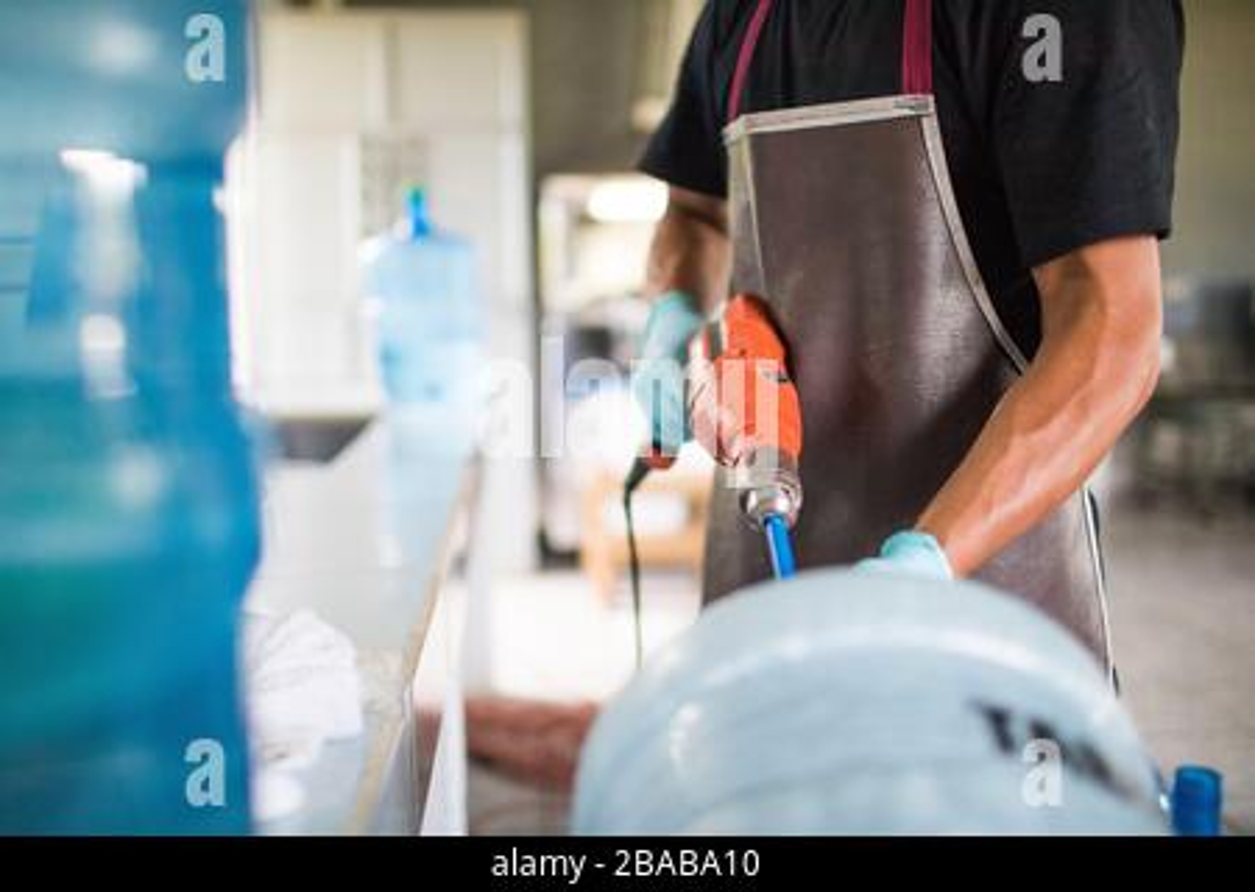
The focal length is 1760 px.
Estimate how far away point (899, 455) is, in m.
1.66
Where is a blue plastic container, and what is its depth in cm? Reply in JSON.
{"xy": [868, 720], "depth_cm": 105.2}
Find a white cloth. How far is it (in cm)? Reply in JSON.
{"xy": [297, 689], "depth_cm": 138.0}
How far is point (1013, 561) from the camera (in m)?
1.67
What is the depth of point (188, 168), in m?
1.09
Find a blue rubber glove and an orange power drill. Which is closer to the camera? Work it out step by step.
Blue rubber glove: at (667, 369), depth: about 187.5 cm
Orange power drill: at (746, 419), depth: about 154.0 cm
Depths: 154.0 < 187.5
Closer: orange power drill
